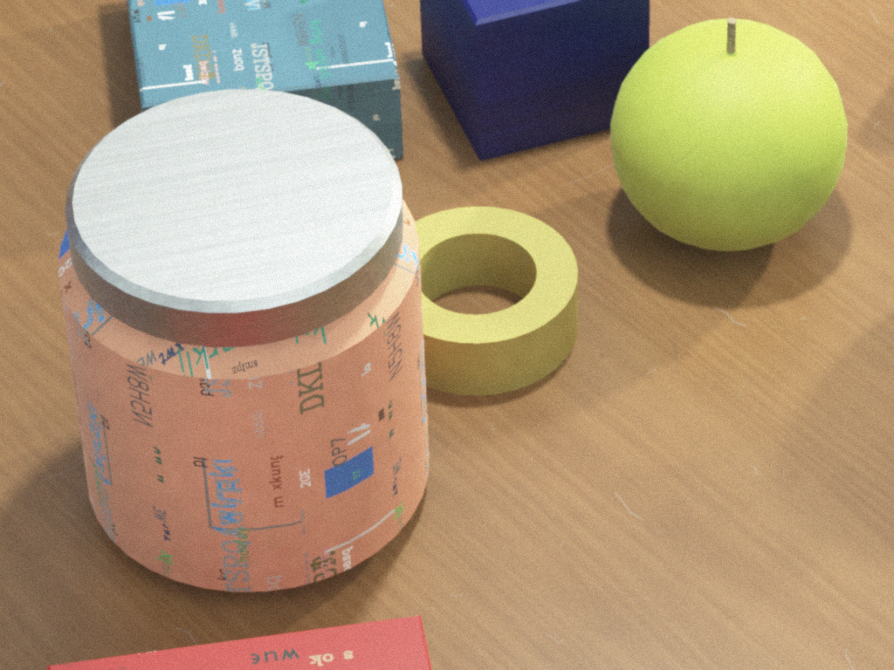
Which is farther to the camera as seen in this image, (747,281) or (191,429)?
(747,281)

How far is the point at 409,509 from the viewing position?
3.067 ft

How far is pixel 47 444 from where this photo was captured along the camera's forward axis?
96.9 cm

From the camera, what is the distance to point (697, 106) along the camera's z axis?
0.977 meters

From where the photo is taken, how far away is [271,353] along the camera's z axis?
0.871 m

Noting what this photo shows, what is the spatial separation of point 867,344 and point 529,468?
10.0 centimetres

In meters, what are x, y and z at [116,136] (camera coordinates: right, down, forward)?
(-0.080, -0.048, 0.904)

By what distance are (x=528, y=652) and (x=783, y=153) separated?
0.157 m

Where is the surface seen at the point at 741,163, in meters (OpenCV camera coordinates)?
(0.077, -0.045, 0.975)

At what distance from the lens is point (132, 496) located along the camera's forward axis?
2.992 ft

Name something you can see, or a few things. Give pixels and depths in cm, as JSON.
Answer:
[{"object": "jar", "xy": [245, 339], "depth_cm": 86.6}]

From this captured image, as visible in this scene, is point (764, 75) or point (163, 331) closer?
point (163, 331)

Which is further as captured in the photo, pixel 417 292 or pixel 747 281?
pixel 747 281

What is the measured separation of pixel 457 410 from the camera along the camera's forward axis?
973 mm

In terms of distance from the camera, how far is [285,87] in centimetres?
102.4

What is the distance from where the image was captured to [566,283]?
979 millimetres

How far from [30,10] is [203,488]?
0.253m

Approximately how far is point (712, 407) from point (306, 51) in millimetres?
160
